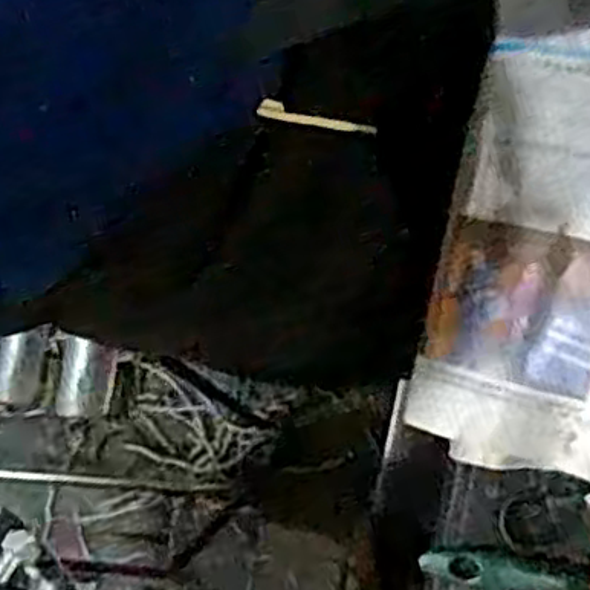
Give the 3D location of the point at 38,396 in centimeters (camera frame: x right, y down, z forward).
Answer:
(-17.2, 6.5, 66.2)

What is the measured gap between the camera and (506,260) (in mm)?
523

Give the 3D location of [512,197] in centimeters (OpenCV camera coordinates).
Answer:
(12.2, -5.5, 52.8)

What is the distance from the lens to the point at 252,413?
1222 mm

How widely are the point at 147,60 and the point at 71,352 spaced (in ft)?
0.77

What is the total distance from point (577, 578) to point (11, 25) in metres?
0.41

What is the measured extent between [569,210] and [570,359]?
0.258ft

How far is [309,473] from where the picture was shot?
1200 millimetres

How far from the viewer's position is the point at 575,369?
505 mm

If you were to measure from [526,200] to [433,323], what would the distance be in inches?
3.41

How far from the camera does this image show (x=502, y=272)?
523mm

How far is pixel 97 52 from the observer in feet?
1.64

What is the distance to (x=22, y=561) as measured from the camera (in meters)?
0.58

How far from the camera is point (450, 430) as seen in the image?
0.52 meters

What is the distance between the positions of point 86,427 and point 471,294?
2.661 feet

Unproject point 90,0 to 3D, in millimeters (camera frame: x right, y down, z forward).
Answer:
(-109, -157, 490)

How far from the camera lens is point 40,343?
66.2cm

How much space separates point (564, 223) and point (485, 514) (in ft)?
0.52
